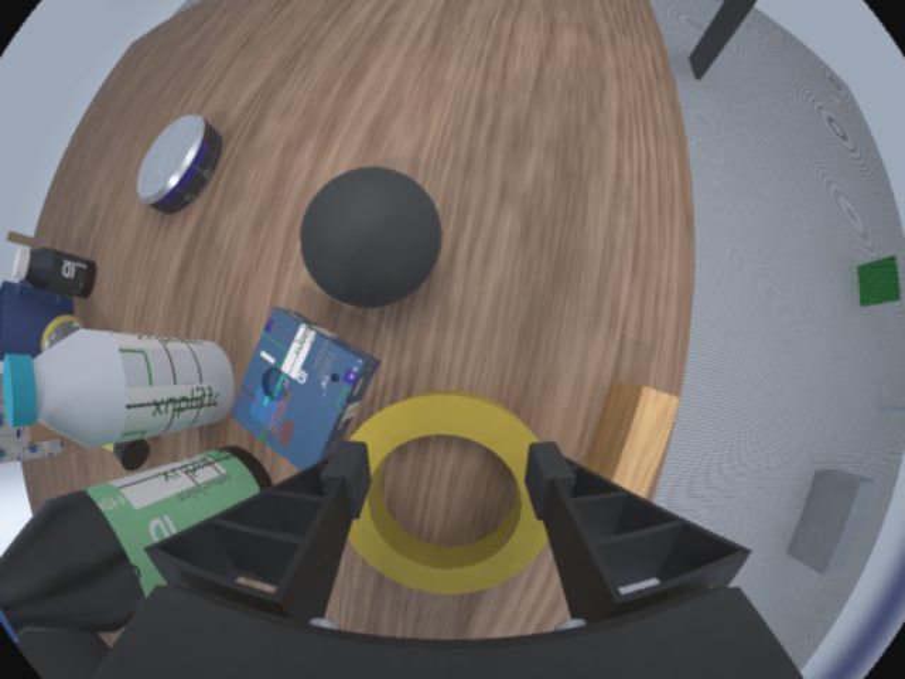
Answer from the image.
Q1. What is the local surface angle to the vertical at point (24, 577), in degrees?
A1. 25 degrees.

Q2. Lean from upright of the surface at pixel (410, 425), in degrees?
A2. 90 degrees.

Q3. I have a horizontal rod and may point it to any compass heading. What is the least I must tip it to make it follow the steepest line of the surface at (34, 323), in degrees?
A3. 89 degrees.

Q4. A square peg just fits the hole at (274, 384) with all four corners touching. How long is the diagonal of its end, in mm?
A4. 17 mm.

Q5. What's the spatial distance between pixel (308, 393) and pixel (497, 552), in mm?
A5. 124 mm.

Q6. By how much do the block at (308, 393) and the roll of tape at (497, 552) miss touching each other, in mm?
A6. 9 mm.

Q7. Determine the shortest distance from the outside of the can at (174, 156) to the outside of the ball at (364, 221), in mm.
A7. 142 mm.

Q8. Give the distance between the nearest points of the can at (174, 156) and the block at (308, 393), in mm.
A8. 147 mm.

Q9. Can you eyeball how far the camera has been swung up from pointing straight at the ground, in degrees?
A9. 5 degrees.

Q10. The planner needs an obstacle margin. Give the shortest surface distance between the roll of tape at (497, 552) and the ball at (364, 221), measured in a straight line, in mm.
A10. 44 mm.

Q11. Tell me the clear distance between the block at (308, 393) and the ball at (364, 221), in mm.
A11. 19 mm.

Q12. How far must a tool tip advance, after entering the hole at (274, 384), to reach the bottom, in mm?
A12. 7 mm.

